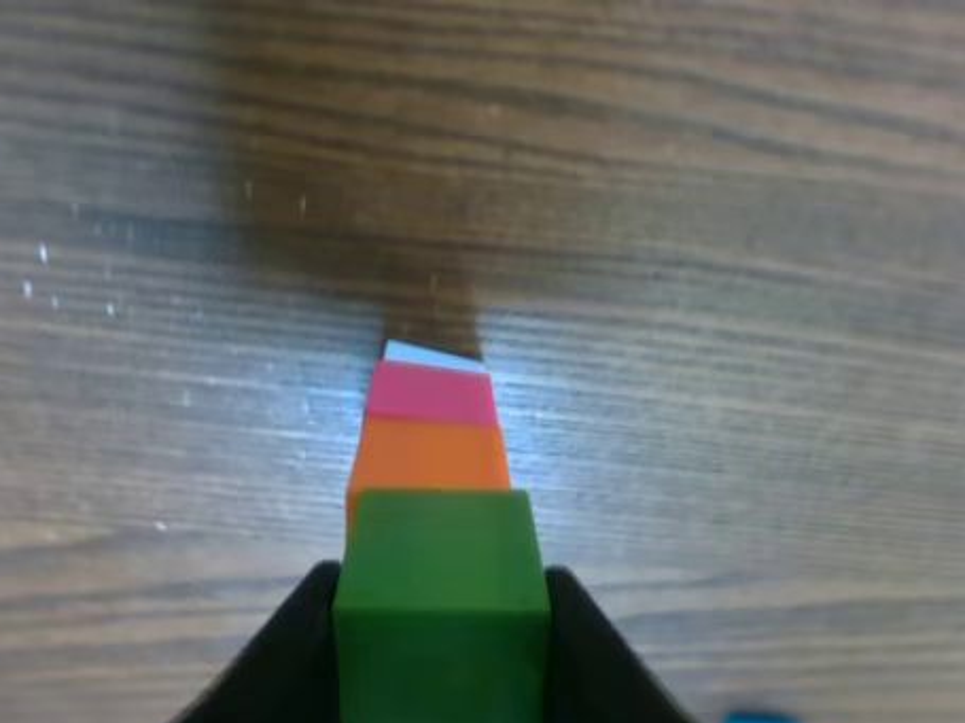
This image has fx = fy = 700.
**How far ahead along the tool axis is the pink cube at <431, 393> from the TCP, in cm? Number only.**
6.2

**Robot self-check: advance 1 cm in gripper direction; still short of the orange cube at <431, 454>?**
yep

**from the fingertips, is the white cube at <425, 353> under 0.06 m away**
nope

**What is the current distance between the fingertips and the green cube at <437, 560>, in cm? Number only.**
1.2

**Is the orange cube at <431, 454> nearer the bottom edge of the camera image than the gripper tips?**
nope

